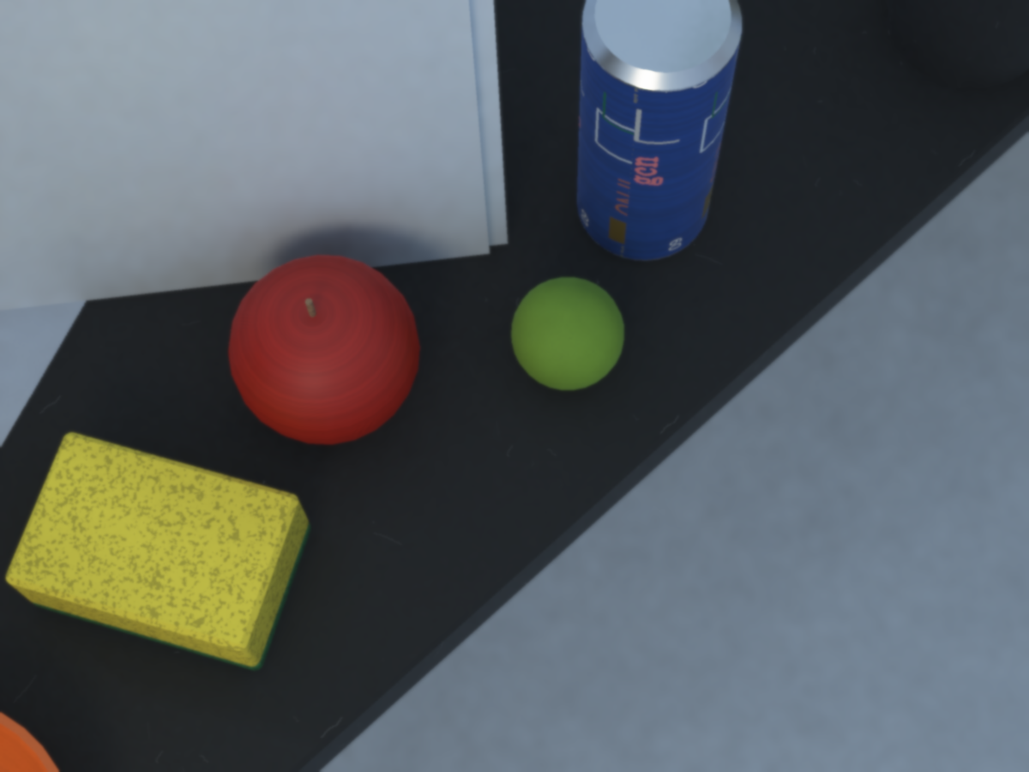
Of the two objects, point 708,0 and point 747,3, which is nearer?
point 708,0

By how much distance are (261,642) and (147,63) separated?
0.209 metres

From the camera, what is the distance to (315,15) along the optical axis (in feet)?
1.618

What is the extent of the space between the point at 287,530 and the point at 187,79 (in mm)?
163

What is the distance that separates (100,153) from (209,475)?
4.73 inches

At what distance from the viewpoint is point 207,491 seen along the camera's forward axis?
22.95 inches

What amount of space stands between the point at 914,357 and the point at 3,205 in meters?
0.962

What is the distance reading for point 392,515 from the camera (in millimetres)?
616

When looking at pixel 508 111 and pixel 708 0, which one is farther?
pixel 508 111

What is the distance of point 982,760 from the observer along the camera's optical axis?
1258 mm

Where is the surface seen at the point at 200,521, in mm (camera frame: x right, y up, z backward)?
(-112, -48, -579)

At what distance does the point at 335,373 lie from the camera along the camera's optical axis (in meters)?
0.574

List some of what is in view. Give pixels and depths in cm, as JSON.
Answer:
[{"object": "ball", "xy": [568, 333], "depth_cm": 59.7}, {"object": "can", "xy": [652, 119], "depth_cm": 54.9}]

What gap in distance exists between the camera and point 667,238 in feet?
2.077

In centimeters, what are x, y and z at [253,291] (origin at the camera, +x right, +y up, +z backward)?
(-9.5, 3.4, -59.3)

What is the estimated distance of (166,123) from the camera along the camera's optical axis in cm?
53.8

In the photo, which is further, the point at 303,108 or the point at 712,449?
the point at 712,449

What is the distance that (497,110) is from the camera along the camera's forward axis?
22.13 inches
